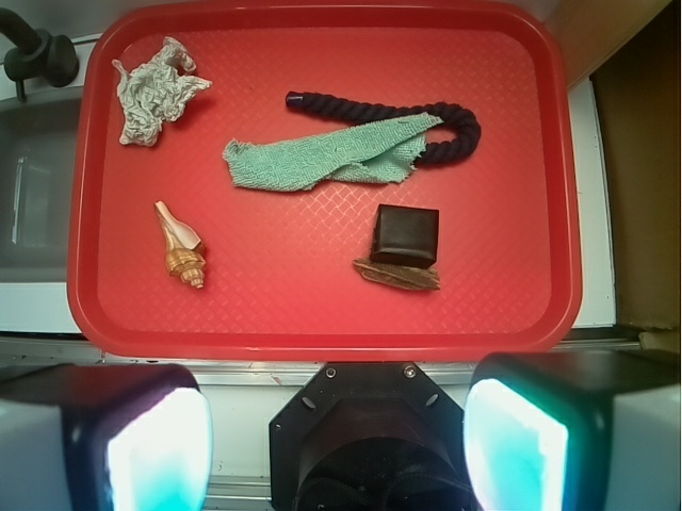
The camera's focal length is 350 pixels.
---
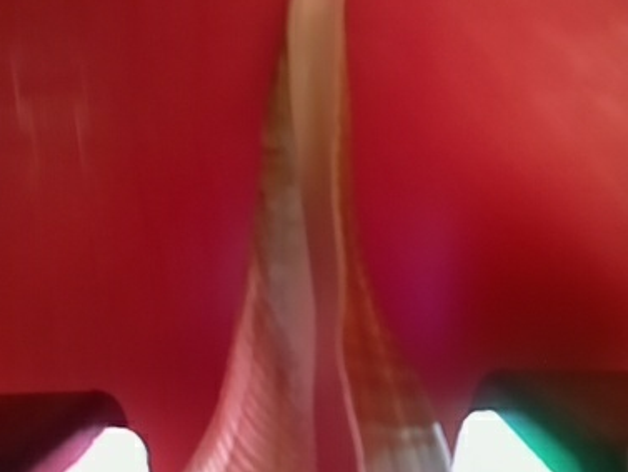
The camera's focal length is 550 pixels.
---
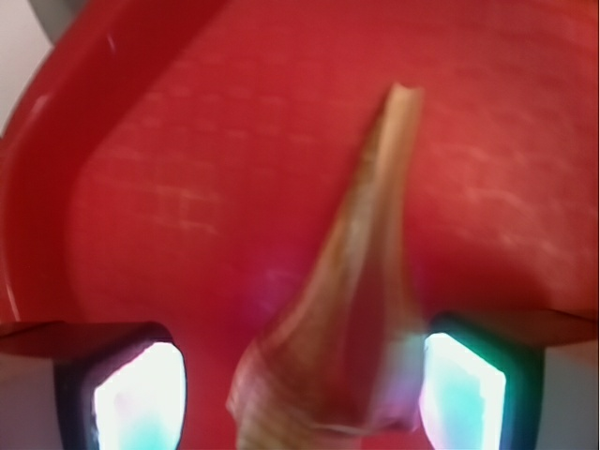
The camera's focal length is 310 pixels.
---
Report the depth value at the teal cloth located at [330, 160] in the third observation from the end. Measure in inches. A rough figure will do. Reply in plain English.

Somewhere near 12 inches.

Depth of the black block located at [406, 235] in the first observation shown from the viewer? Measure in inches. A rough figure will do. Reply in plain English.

Its depth is about 11 inches.

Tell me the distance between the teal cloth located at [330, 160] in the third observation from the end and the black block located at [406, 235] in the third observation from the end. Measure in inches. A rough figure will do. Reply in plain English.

About 4 inches, straight-line.

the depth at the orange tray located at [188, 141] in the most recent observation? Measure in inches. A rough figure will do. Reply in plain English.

I'd estimate 4 inches.

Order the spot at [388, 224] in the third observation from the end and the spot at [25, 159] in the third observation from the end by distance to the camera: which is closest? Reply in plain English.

Pretty sure it's the spot at [388, 224] in the third observation from the end.

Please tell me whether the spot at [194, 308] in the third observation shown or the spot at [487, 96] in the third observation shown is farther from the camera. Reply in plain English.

The spot at [194, 308] in the third observation shown, I'd say.

